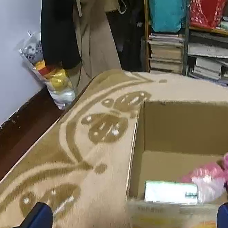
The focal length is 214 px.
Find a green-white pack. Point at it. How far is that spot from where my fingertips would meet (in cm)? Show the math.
Where the fingertips would meet: at (134, 200), depth ≈ 13.1 cm
Green-white pack: at (171, 193), depth ≈ 20.8 cm
Forward = object depth − fingertip depth = 20.8 − 13.1 = 7.7 cm
Right of the fingertips ≈ 3.7 cm
Down from the fingertips ≈ 1.3 cm
Total distance = √(forward² + right² + down²) = √(7.7² + 3.7² + 1.3²) = 8.6 cm
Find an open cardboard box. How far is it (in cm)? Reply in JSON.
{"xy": [211, 124], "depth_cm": 29.8}
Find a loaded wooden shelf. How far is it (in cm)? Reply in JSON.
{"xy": [207, 6], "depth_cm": 82.9}
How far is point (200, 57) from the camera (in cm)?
105.2
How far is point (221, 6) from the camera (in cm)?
81.2
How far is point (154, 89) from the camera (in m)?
0.530
